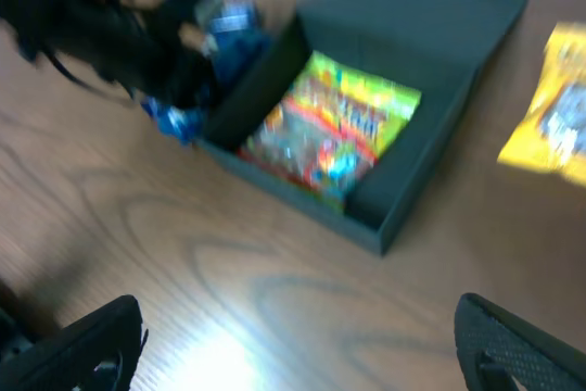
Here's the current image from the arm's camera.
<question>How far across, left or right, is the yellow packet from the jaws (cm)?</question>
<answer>Right by 25.1 cm.</answer>
